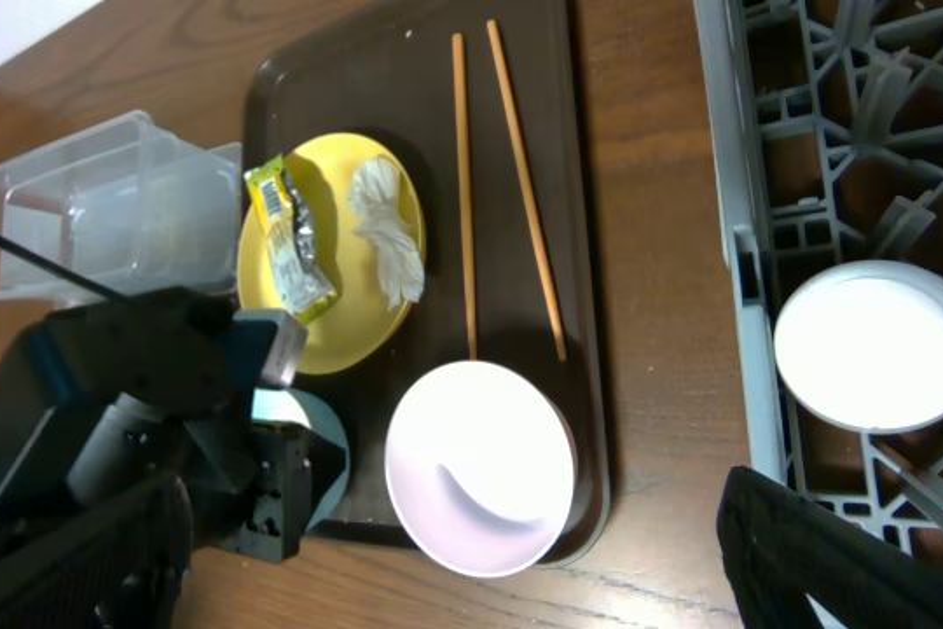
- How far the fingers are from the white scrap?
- 0.310 m.
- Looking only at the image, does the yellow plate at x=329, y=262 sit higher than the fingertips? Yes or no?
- Yes.
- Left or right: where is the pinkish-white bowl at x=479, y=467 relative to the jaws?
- Right.
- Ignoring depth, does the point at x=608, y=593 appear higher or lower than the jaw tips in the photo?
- Lower.
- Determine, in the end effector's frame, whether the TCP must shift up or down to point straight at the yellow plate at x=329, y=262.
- Down.
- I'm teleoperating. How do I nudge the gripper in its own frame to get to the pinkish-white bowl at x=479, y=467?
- Right by 0.021 m, down by 0.168 m and forward by 0.215 m.
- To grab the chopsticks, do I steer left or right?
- Right.
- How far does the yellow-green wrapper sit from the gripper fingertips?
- 0.369 m.
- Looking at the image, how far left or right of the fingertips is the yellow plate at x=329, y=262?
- Left by 0.092 m.
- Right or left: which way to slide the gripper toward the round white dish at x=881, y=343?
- Right.
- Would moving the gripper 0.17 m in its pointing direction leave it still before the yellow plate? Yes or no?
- Yes.
